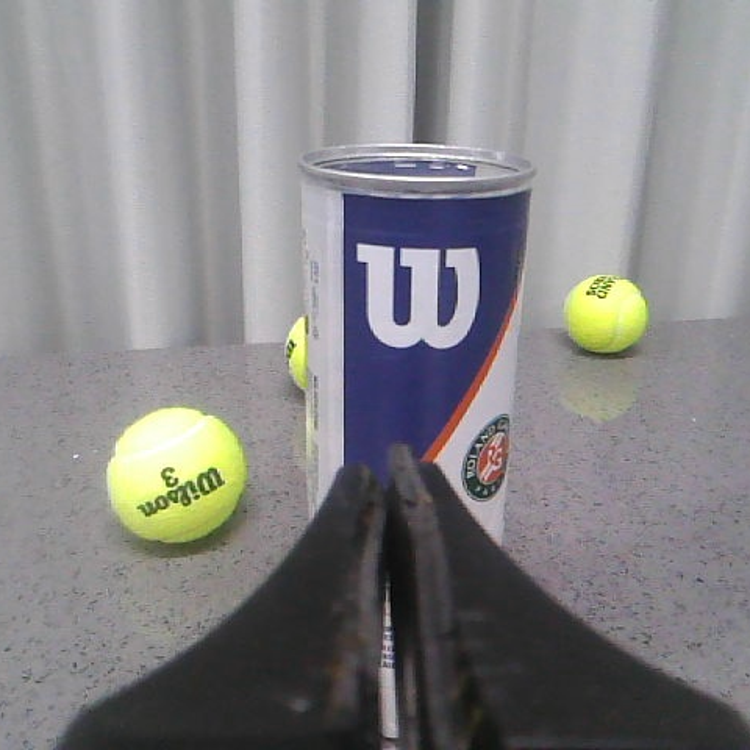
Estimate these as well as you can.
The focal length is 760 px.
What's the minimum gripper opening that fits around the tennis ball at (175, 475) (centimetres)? The span of the tennis ball at (175, 475) from edge to edge is 6.8 cm.
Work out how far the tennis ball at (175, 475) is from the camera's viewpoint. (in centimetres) Seen from the camera, the tennis ball at (175, 475) lies at a depth of 37.0 cm.
